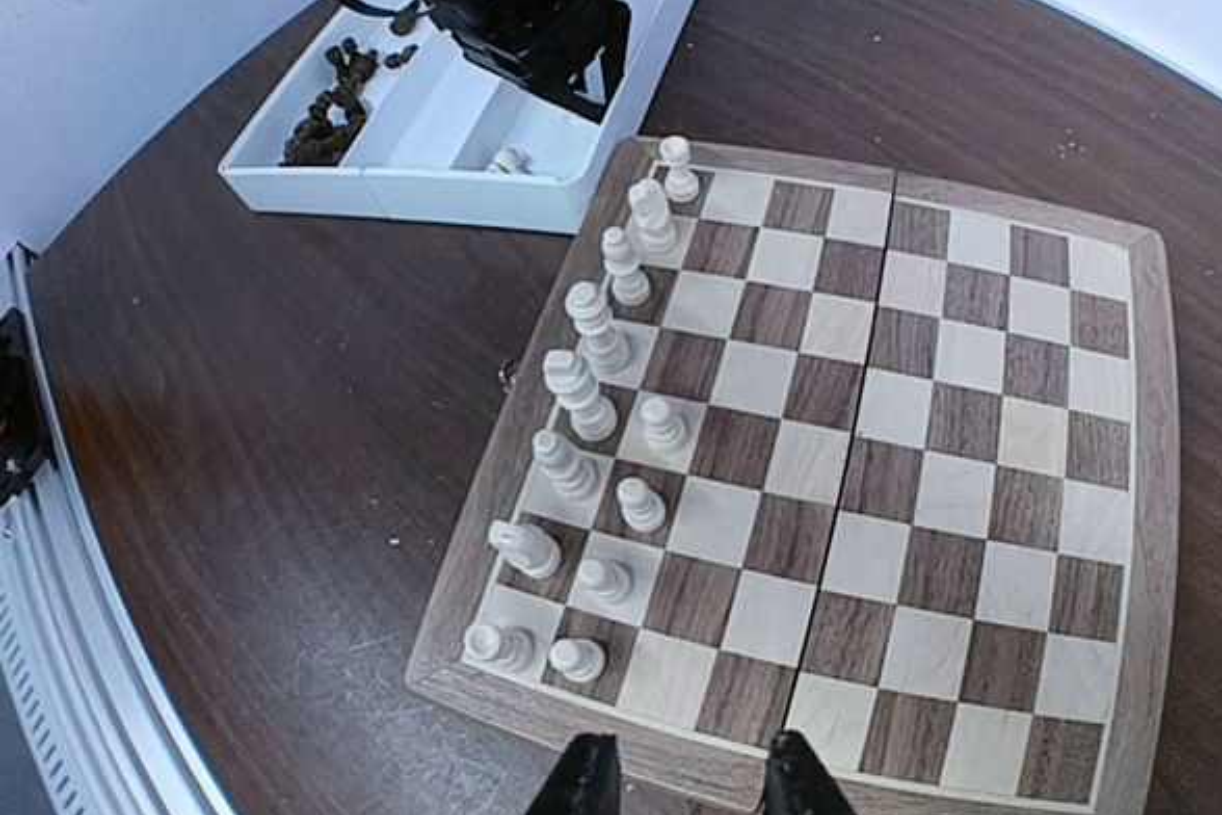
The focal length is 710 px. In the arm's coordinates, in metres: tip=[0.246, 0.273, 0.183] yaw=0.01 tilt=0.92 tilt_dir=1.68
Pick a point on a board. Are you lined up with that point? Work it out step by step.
Board: pixel (911, 560)
Where the gripper would land if it went straight down: (744, 752)
Gap right in the image ~ 0.065 m
Gap up in the image ~ 0.064 m
Image right, in the arm's axes = (cos(yaw), sin(yaw)) = (cos(0.01), sin(0.01)) = (1.000, 0.010)
Image up, in the arm's axes = (-sin(yaw), cos(yaw)) = (-0.010, 1.000)
Move = gap right * image right + gap up * image up = 0.065 * (1.000, 0.010) + 0.064 * (-0.010, 1.000) = (0.064, 0.065) m
Target = tip + move = (0.246, 0.273) + (0.064, 0.065) = (0.310, 0.338) m
Length of the move = sqrt(0.064**2 + 0.065**2) = 0.091 m
Lined up (within 0.02 m)? 0.091 >= 0.02, so no
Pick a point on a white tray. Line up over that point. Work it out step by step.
White tray: pixel (441, 113)
Where the gripper would land if it went straight down: (744, 752)
Gap right in the image ~ -0.176 m
Gap up in the image ~ 0.371 m
Image right, in the arm's axes = (cos(yaw), sin(yaw)) = (cos(0.01), sin(0.01)) = (1.000, 0.010)
Image up, in the arm's axes = (-sin(yaw), cos(yaw)) = (-0.010, 1.000)
Move = gap right * image right + gap up * image up = -0.176 * (1.000, 0.010) + 0.371 * (-0.010, 1.000) = (-0.180, 0.369) m
Target = tip + move = (0.246, 0.273) + (-0.180, 0.369) = (0.066, 0.642) m
Length of the move = sqrt((-0.180)**2 + 0.369**2) = 0.411 m
Lined up before the move (within 0.02 m)? 0.411 >= 0.02, so no
